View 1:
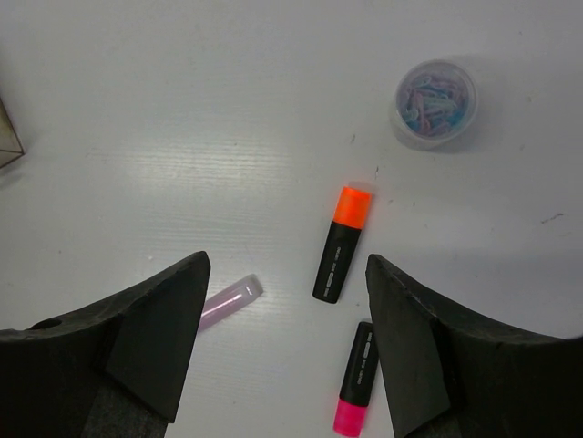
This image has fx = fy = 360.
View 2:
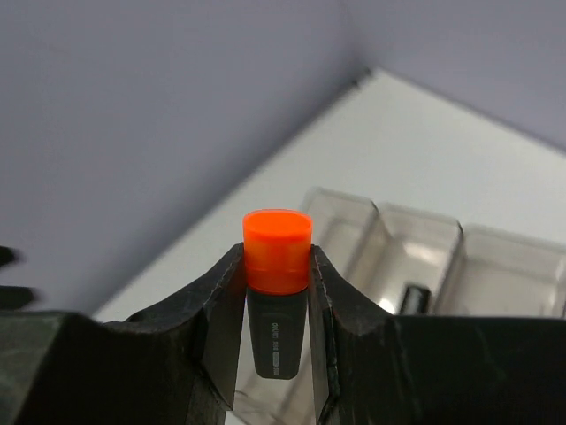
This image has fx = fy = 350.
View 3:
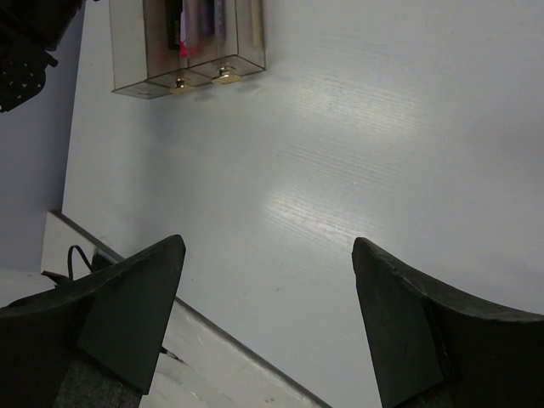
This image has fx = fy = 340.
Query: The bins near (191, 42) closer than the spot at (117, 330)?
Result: nope
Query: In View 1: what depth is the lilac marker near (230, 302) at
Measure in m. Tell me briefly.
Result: Roughly 0.35 m from the viewpoint.
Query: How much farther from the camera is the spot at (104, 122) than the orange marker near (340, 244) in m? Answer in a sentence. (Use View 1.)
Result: That's about 0.05 m.
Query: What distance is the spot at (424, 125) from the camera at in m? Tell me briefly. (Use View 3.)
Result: Estimated at 0.34 m.
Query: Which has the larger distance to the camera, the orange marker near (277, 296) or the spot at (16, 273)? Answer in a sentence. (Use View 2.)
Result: The spot at (16, 273) is the farther one.
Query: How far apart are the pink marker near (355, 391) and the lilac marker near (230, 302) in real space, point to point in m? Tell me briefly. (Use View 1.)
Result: Looks like 0.14 m.
